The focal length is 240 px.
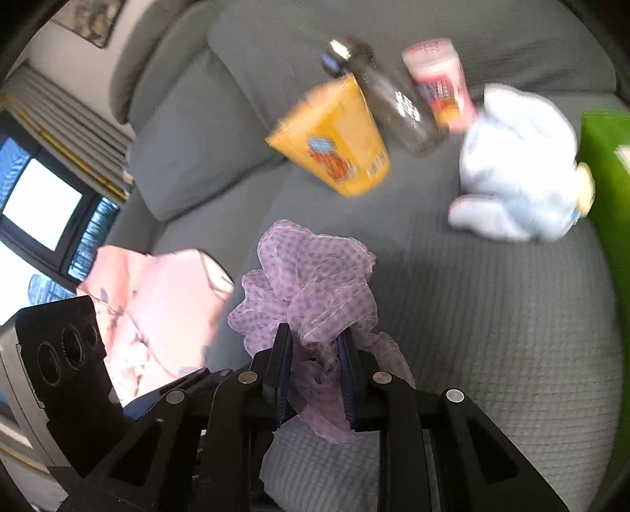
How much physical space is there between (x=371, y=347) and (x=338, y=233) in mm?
160

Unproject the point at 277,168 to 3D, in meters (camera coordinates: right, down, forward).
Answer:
(-0.073, -0.204, 0.467)

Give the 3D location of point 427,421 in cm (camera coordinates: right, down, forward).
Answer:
(3.9, 5.3, 6.5)

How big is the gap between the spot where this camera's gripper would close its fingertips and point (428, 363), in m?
0.081

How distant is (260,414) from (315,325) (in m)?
0.052

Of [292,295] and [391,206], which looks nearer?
[292,295]

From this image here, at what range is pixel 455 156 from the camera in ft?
0.670

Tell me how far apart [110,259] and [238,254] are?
2.486 ft

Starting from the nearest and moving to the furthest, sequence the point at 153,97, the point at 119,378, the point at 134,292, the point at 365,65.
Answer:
the point at 365,65, the point at 119,378, the point at 153,97, the point at 134,292

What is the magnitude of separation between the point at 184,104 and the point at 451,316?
0.617m

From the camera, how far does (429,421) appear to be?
64 millimetres

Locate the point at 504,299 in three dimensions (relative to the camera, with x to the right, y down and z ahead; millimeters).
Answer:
(128, 21, 124)

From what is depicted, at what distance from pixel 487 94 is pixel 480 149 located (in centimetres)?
3.9

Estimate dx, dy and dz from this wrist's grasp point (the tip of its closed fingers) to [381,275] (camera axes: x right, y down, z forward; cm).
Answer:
(5.6, -3.0, 6.8)

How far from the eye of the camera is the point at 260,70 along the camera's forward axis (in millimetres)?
302

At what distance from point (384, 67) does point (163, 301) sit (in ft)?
1.876

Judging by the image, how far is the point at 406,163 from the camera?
245mm

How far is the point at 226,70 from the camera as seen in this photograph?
1.083 ft

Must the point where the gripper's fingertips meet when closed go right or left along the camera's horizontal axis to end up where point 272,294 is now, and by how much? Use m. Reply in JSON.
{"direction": "left", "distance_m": 0.023}

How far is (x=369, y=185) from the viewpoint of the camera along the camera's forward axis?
10.28 inches

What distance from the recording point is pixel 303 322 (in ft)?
0.374

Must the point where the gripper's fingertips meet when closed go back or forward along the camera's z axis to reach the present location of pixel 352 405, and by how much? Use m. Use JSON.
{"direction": "back", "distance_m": 0.060}

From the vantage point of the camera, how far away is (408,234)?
0.200 metres

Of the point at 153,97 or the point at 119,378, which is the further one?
the point at 153,97

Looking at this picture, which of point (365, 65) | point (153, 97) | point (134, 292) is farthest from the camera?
point (134, 292)

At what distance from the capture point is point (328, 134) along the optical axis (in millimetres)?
204
